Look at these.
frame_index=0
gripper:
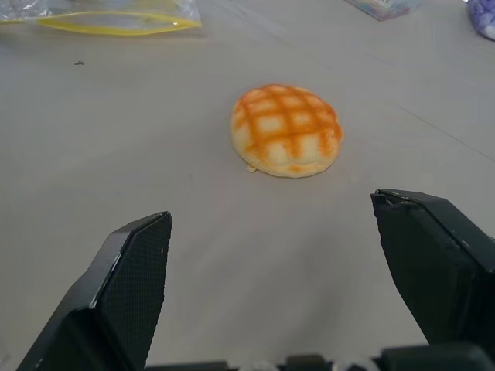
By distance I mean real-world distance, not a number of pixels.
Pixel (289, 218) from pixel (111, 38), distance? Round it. I'd say 24 centimetres.
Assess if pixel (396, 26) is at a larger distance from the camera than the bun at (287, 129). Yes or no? yes
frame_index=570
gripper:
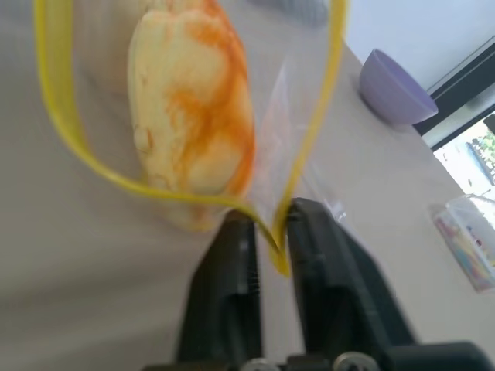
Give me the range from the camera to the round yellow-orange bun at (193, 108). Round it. Its depth is about 10 centimetres.
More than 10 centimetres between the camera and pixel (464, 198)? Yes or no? yes
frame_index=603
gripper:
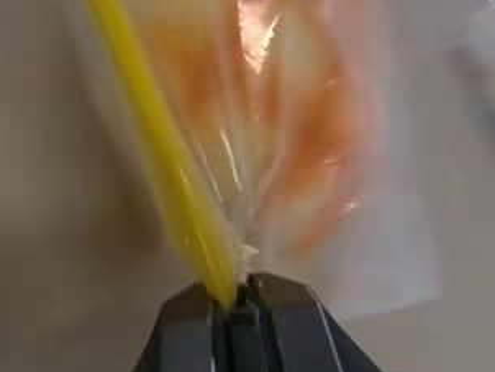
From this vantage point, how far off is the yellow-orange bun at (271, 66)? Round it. The yellow-orange bun at (271, 66) sits about 11 centimetres away.
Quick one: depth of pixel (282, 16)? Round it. I'd say 12 centimetres.
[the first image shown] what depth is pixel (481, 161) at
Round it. It's 26 centimetres away.
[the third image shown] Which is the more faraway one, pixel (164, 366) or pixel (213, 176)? Pixel (213, 176) is further away.
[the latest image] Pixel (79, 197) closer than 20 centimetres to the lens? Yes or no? yes
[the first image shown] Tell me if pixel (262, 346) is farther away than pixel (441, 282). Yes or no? yes
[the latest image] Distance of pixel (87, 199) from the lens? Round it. 12 centimetres from the camera.
